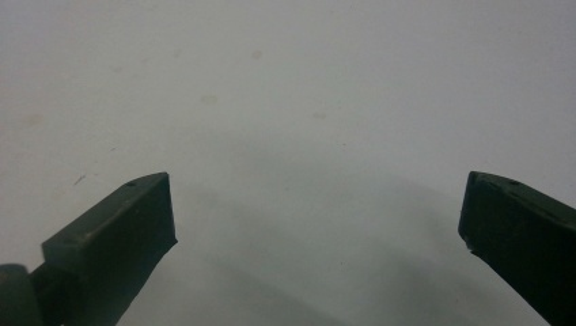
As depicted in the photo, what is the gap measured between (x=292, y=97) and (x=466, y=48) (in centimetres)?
11.6

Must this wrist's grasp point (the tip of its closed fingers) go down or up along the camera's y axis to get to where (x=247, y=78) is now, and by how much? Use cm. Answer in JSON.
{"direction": "up", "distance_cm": 5.4}

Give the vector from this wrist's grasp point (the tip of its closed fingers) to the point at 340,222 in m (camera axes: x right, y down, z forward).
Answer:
(0.013, 0.018, 0.008)

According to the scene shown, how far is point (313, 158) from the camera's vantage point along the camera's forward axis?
137 millimetres

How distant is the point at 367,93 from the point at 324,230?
82 millimetres

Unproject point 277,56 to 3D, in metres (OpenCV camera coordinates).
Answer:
(-0.006, -0.064, 0.177)

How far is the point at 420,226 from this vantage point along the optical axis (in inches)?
4.69

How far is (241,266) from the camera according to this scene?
4.34 inches

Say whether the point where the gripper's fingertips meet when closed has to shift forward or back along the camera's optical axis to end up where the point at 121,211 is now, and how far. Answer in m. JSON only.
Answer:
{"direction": "back", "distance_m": 0.049}

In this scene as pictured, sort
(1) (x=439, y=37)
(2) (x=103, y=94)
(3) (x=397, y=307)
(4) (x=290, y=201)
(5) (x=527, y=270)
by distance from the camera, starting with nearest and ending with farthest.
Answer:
(5) (x=527, y=270) → (3) (x=397, y=307) → (4) (x=290, y=201) → (2) (x=103, y=94) → (1) (x=439, y=37)

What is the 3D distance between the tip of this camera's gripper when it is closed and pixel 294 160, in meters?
0.026

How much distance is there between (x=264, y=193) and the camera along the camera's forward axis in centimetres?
12.7

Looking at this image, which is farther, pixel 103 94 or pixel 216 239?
pixel 103 94

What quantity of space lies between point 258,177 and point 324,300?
57 millimetres

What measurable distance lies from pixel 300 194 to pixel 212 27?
134 mm

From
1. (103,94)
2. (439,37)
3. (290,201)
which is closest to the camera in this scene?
(290,201)

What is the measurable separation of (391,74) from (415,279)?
112 mm

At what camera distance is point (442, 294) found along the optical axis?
0.105m

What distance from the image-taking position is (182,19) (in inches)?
7.83

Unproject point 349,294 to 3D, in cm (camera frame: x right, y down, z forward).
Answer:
(2.2, 4.7, 10.5)

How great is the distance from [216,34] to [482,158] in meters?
0.167

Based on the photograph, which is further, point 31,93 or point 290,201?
point 31,93

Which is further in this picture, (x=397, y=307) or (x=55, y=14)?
(x=55, y=14)

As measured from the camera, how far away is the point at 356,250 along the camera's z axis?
114mm

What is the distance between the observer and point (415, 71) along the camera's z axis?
16.9 cm

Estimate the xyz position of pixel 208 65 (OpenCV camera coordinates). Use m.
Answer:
(-0.046, -0.057, 0.172)

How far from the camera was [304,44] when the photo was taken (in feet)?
0.601
